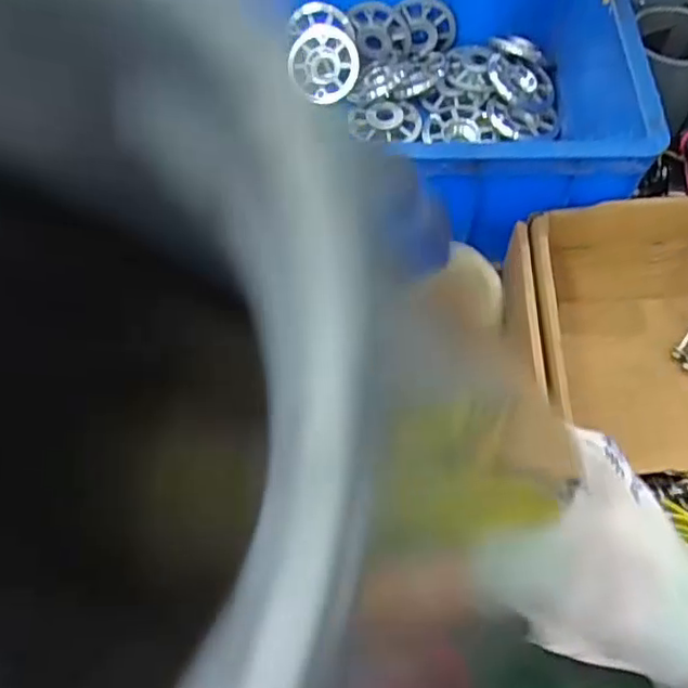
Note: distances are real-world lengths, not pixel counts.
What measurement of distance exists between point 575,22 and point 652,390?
1.148 feet

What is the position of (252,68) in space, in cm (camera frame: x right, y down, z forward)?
(-9.3, -28.0, 67.3)

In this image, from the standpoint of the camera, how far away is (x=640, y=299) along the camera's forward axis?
53.6cm

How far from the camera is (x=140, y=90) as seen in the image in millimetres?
658

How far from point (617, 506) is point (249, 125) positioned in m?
0.549

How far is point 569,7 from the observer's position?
62.6 centimetres

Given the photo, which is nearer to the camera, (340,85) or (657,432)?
(657,432)

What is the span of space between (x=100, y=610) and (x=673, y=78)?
68.8cm

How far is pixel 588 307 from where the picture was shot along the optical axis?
0.534m

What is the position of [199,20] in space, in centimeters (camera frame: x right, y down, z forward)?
(-14.8, -33.4, 68.2)

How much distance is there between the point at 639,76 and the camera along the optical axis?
0.487m

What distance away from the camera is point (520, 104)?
65.1 cm

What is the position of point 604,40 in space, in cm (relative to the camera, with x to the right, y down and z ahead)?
(21.2, -24.7, 53.8)

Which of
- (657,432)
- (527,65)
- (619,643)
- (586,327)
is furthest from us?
(527,65)

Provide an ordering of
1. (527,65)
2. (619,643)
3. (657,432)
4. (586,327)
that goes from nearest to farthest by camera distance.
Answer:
(619,643) < (657,432) < (586,327) < (527,65)

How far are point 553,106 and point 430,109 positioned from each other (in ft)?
0.392

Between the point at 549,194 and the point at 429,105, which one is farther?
the point at 429,105

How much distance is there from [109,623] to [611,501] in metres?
0.517

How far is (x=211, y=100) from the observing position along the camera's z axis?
0.673 meters

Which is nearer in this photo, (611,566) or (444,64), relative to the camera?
(611,566)

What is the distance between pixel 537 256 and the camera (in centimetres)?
47.3

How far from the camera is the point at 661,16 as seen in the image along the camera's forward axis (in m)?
0.571

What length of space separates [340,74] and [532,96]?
192 millimetres
